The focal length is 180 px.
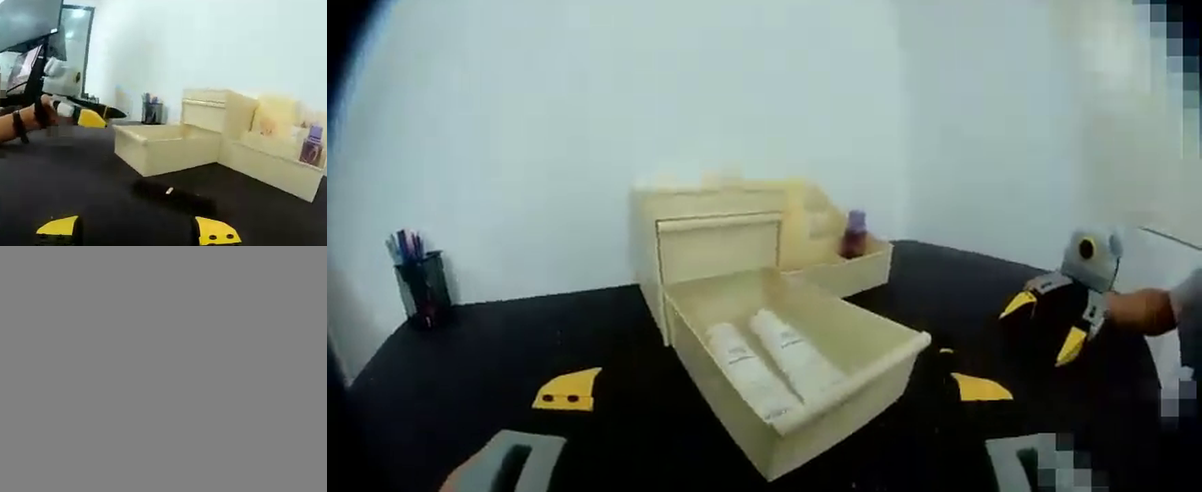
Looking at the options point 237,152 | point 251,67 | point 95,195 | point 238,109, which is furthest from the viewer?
point 251,67

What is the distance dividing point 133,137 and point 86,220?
0.497 ft

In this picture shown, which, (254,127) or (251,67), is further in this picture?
(251,67)

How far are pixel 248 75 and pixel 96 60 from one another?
179.7 cm

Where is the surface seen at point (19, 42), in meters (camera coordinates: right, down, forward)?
(-0.653, -0.401, 0.571)

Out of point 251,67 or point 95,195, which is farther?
point 251,67

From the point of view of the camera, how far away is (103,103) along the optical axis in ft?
5.354

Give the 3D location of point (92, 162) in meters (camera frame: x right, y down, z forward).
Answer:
(-0.119, 0.066, 0.278)

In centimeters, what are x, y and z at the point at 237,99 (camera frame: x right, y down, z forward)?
(16.0, -5.3, 35.9)

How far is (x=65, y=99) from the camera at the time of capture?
0.299 metres

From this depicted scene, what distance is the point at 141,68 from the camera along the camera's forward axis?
1.038 metres

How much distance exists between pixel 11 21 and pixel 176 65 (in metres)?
0.896

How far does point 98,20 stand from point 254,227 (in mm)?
2455

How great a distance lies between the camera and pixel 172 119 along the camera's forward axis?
81.1 cm

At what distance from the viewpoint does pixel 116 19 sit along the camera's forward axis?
1.401m

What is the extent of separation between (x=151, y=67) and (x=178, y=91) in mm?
274

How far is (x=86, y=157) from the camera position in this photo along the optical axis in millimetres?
299

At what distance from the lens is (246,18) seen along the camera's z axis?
474 mm

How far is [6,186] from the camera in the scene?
0.145 metres

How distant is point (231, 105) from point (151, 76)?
0.668 m

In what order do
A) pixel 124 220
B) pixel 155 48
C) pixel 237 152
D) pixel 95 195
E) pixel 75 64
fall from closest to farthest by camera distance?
pixel 124 220 → pixel 95 195 → pixel 237 152 → pixel 155 48 → pixel 75 64

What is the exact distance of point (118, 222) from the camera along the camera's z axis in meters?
0.141

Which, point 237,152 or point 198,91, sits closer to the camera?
point 237,152
